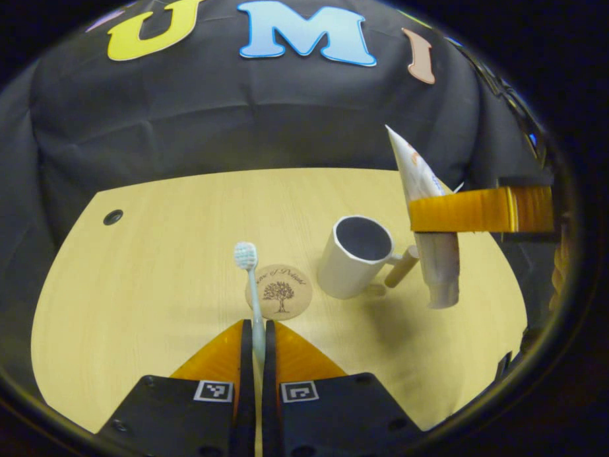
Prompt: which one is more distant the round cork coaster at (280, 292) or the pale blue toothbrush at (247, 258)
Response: round cork coaster

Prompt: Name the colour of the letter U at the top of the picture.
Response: Yellow

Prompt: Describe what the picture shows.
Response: A gripper holds a toothbrush above a light wooden table with a mug and a round coaster, while another gripper on the right holds a tube, and colourful letters hang on a dark cloth behind.

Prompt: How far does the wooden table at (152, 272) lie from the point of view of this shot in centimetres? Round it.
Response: 25

